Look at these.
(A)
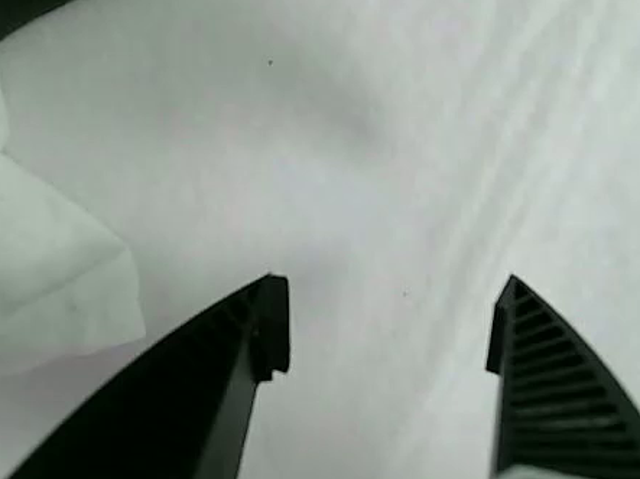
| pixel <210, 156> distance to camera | 161 mm |
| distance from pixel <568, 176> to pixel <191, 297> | 100 mm |
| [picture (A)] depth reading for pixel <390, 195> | 161 mm |
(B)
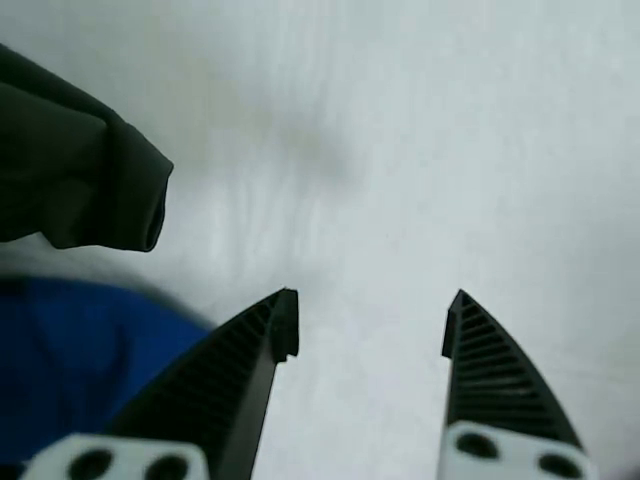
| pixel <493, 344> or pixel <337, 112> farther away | Pixel <337, 112> |
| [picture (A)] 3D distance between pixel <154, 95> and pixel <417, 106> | 63 mm |
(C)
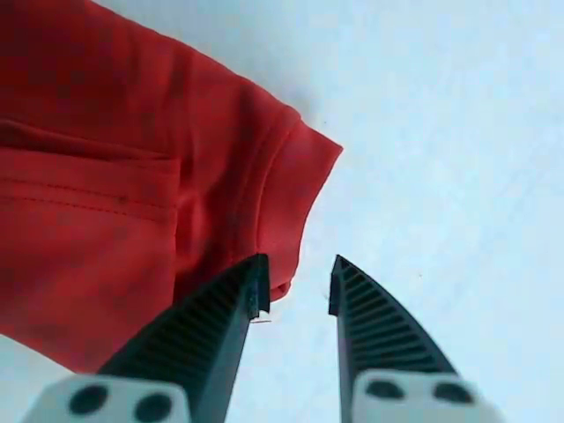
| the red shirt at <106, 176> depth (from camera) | 138 mm |
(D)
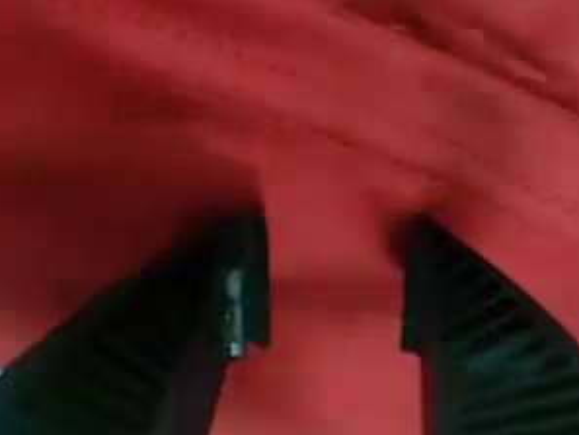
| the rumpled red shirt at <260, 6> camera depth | 117 mm |
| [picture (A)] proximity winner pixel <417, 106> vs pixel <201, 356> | Pixel <201, 356> |
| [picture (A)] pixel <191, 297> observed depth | 173 mm |
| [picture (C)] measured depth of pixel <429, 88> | 147 mm |
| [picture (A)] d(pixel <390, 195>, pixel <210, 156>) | 46 mm |
